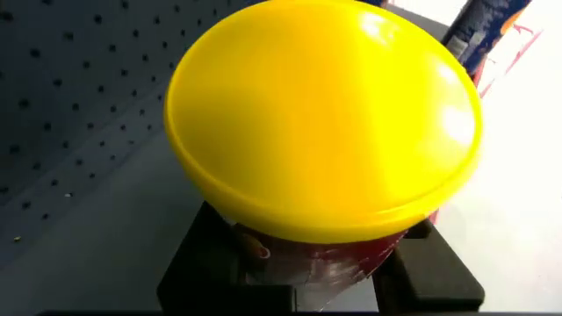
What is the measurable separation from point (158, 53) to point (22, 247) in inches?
8.58

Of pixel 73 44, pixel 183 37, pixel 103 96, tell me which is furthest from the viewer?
pixel 183 37

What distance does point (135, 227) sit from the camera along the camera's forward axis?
0.269 meters

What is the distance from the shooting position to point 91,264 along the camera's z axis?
25.0 centimetres

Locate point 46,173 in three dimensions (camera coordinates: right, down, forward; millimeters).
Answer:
(-204, 8, 247)

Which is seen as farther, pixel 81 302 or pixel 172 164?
pixel 172 164

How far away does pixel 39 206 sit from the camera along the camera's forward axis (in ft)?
0.829

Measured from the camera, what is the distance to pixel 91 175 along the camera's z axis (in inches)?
11.31

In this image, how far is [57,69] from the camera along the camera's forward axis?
21.8 centimetres

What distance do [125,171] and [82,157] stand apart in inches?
1.70

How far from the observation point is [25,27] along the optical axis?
0.190 meters

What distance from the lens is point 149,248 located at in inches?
10.20

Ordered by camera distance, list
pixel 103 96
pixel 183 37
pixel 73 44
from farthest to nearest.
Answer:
pixel 183 37
pixel 103 96
pixel 73 44

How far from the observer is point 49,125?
0.765 feet

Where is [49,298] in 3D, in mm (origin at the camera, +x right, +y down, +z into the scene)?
(-190, 110, 234)

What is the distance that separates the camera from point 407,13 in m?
0.498

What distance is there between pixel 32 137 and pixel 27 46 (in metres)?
0.070

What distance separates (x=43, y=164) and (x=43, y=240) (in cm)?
7.3

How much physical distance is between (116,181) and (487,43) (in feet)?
1.583

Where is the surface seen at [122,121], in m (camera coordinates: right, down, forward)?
(-0.163, -0.043, 0.293)

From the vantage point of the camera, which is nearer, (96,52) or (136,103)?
(96,52)

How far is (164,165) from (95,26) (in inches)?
5.48
